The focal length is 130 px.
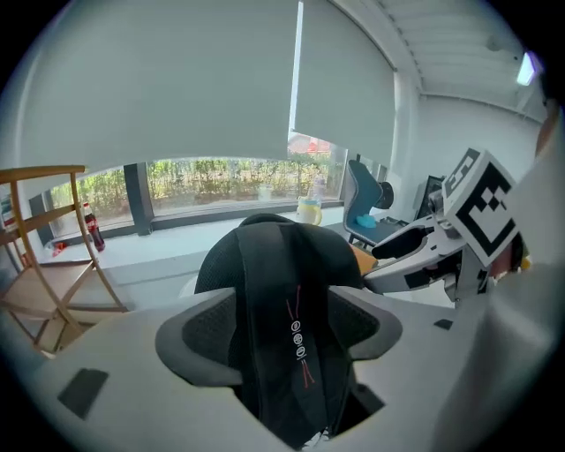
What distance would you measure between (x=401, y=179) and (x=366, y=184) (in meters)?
1.489

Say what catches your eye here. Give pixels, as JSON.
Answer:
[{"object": "wooden folding chair", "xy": [44, 264]}, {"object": "red bottle", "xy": [91, 229]}]

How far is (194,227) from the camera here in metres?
0.703

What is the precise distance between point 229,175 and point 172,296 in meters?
0.765

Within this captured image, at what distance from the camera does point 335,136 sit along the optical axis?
0.891 m

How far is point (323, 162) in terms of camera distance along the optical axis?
1156 millimetres

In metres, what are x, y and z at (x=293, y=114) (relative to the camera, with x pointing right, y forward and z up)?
(0.050, 0.673, 0.640)

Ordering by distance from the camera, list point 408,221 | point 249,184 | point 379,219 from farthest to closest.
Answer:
1. point 408,221
2. point 379,219
3. point 249,184

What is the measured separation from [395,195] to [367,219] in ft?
4.921

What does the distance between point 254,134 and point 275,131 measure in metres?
0.129

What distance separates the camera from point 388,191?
1593mm

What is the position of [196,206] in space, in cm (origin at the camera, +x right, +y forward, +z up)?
(-57.5, 77.2, 9.9)

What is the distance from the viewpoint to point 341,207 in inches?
52.54

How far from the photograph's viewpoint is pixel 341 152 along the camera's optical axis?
1.213m

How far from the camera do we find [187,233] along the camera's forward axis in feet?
2.070

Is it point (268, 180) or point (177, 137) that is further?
point (268, 180)

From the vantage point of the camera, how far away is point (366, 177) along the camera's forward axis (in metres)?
0.833

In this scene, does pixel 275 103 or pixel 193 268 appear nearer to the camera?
pixel 193 268
